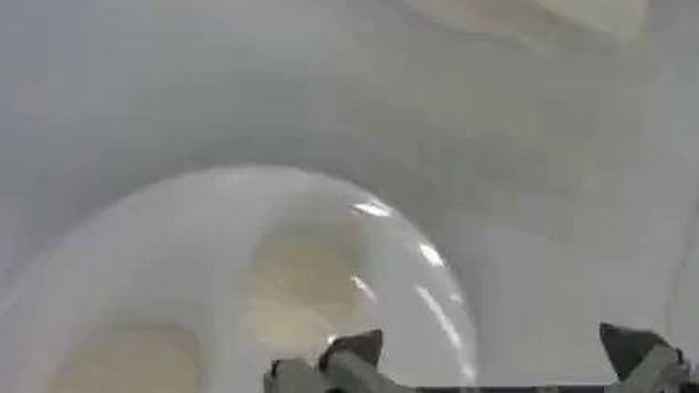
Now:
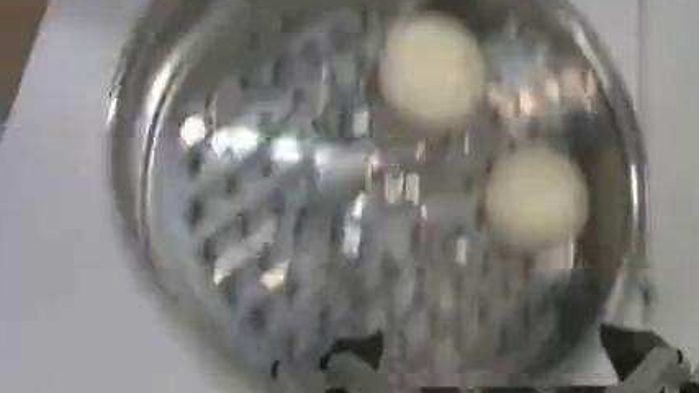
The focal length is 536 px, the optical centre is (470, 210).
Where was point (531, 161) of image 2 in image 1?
out of view
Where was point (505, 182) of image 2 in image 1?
out of view
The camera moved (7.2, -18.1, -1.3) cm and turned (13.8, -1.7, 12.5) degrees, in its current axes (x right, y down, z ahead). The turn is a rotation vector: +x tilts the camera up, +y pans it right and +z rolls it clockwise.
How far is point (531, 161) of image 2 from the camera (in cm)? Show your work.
In image 1: out of view, so can't triangulate
Depth ≈ 35.7 cm
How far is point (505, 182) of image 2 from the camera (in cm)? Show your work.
In image 1: out of view, so can't triangulate
Depth ≈ 35.6 cm
